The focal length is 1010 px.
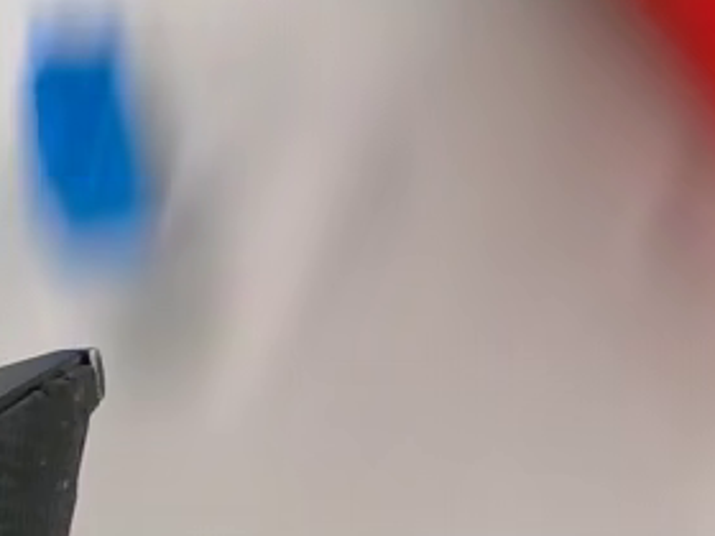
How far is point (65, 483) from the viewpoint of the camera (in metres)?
0.09

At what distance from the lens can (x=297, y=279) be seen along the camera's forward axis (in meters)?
0.18

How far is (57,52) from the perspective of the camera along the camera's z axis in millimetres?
178

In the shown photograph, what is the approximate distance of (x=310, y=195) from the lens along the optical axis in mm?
191

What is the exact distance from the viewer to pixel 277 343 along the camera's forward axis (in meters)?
0.18

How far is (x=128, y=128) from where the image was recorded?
0.18 metres

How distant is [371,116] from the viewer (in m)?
0.20

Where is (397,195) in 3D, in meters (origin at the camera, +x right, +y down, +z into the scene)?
(0.008, -0.014, 0.191)

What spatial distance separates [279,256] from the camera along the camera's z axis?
18.6 cm

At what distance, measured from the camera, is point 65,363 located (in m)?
0.10
